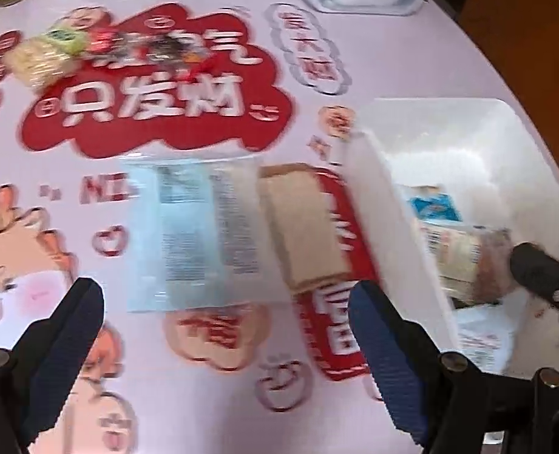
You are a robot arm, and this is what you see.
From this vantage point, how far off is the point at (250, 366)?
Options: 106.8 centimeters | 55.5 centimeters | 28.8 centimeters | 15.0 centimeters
28.8 centimeters
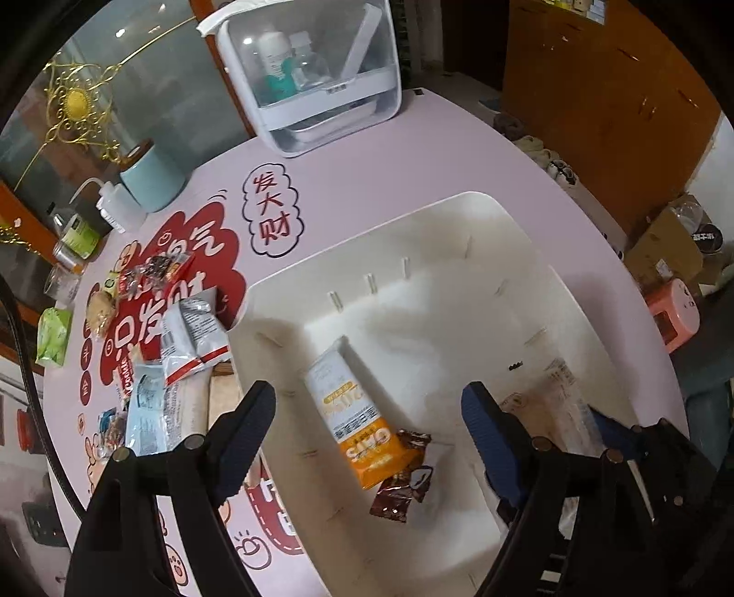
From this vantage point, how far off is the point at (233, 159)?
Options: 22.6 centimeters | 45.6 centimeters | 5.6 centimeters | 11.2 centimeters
45.6 centimeters
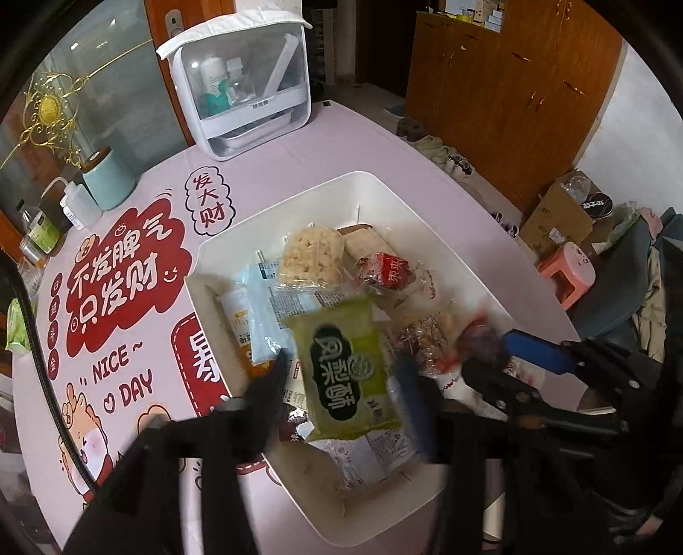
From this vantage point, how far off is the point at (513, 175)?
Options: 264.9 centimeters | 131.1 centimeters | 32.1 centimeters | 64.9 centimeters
131.1 centimeters
